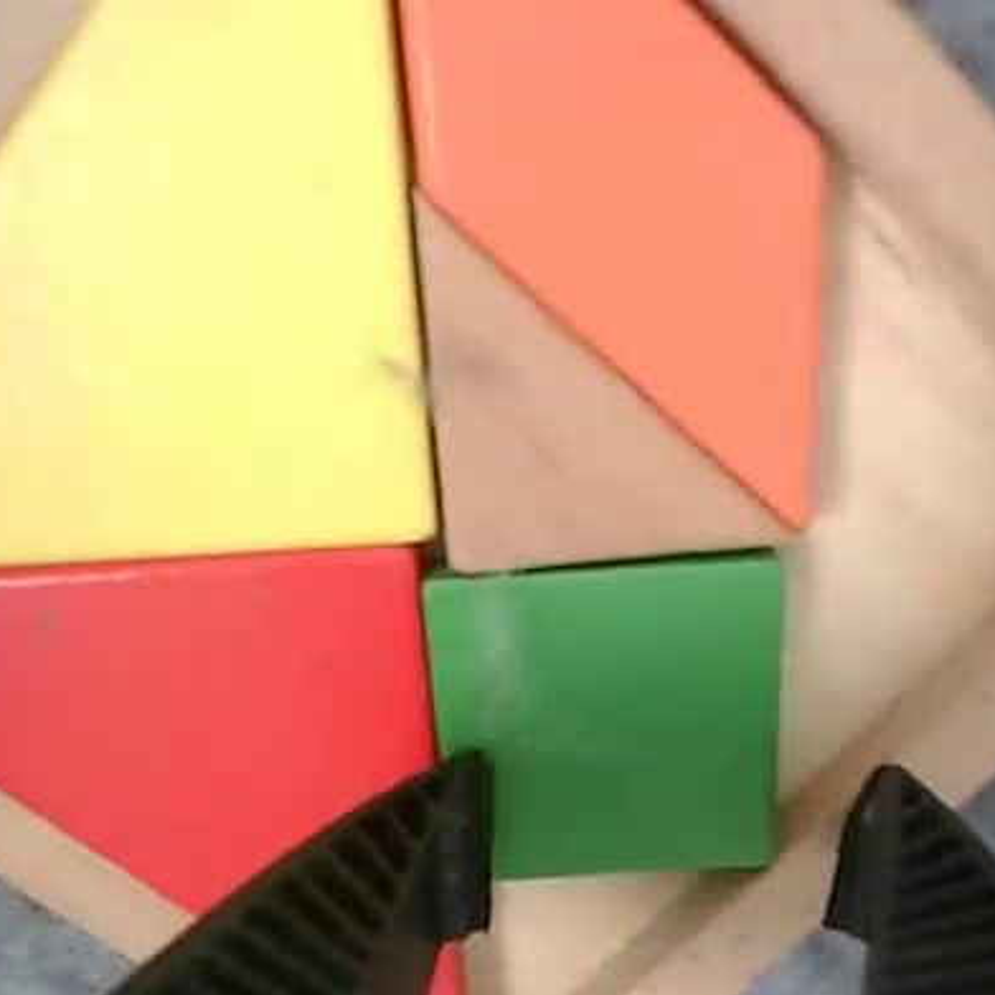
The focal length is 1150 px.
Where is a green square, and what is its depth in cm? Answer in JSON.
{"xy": [610, 699], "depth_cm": 12.4}
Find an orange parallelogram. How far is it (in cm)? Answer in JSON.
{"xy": [628, 219], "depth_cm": 10.8}
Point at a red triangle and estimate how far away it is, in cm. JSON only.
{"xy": [102, 699], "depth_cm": 12.4}
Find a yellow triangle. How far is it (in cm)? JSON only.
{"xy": [158, 331], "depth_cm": 10.9}
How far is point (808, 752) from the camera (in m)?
0.136
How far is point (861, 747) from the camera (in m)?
0.134
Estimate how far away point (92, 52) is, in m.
0.101
